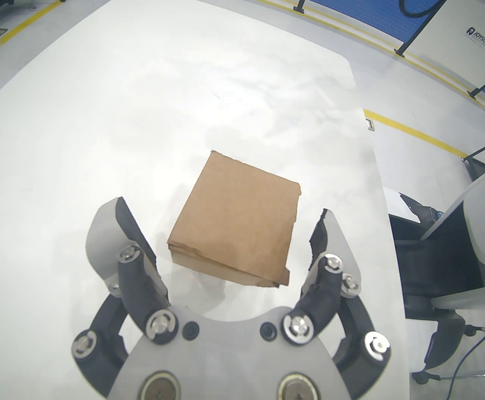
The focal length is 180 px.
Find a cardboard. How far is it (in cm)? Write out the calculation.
Pixel: (233, 228)
Edge pixels: (185, 203), (289, 243)
Span in pixels = sqrt((289 - 185)^2 + (243 - 203)^2) = 111 px
Physical span ≈ 7.4 cm
Depth = focal length * physical span / span in pixels = 180 * 7.4 / 111 = 12.0 cm
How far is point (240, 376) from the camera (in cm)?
4.8
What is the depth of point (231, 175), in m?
0.14
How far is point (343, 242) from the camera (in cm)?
9.5
